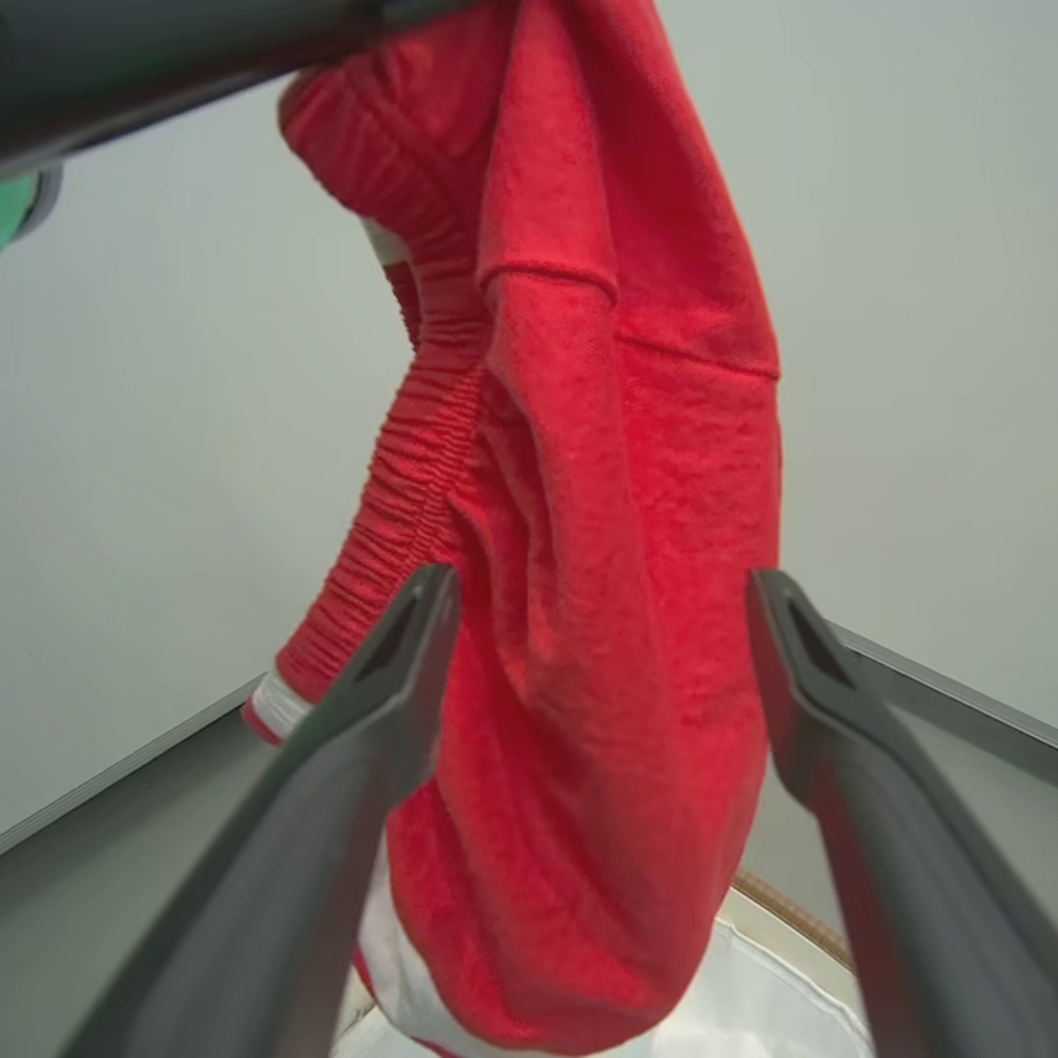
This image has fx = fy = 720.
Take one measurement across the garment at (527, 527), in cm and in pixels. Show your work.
Physical size ≈ 8.4 cm
Edge pixels: (356, 518), (777, 541)
Apparent size = √((777 - 356)² + (541 - 518)²) = 422 px
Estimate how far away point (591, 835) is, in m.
0.133
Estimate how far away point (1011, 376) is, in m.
0.518
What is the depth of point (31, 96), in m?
0.085
